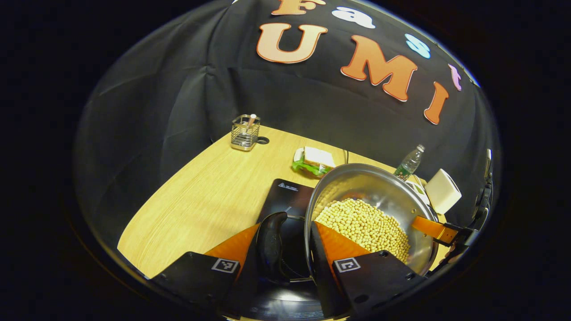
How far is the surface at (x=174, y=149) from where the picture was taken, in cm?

52.4 cm

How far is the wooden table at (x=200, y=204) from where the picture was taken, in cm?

24.9 cm

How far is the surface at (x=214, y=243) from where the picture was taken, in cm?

18.9 cm

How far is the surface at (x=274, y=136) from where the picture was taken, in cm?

61.9 cm

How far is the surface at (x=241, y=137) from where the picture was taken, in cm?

43.9 cm

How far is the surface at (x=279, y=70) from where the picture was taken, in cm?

52.9 cm

